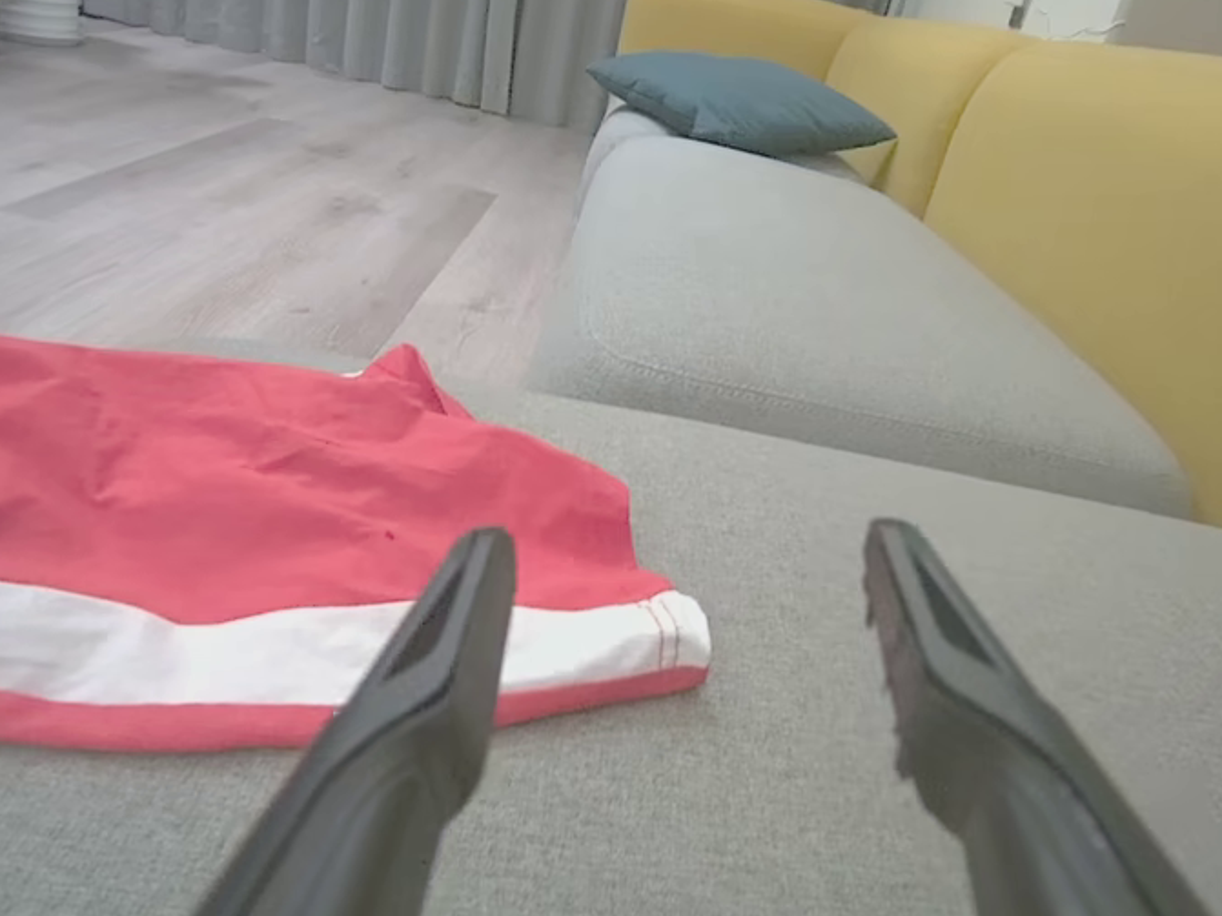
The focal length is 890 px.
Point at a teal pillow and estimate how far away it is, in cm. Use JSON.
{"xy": [751, 104], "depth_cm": 168.1}
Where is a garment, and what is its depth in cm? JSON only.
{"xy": [88, 547], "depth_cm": 27.8}
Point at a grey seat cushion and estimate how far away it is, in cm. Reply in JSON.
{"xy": [767, 310], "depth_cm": 76.4}
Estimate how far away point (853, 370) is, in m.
0.717
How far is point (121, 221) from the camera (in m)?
1.588
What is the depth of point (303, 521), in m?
0.296
